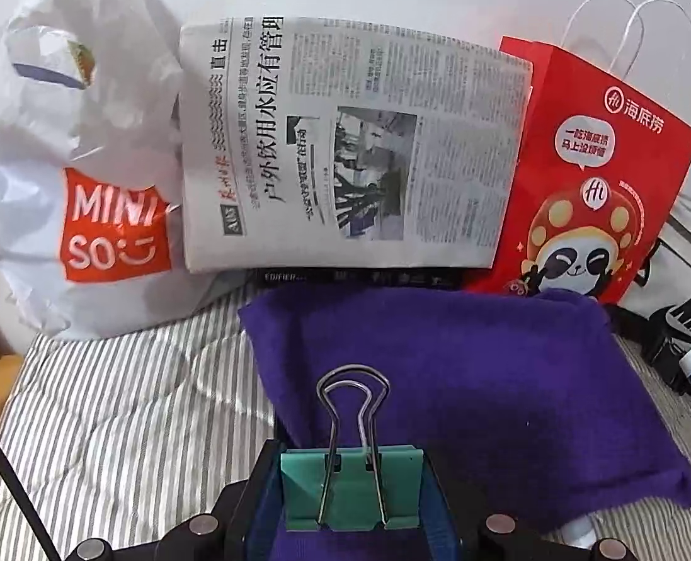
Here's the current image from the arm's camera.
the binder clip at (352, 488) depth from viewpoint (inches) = 4
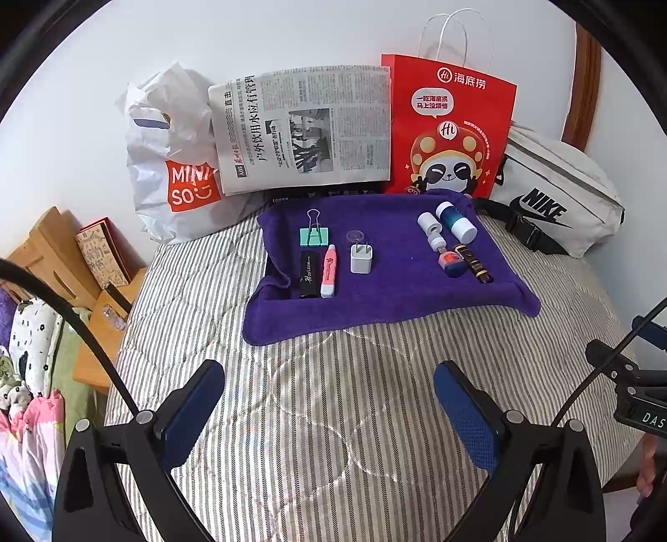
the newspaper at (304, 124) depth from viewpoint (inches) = 13
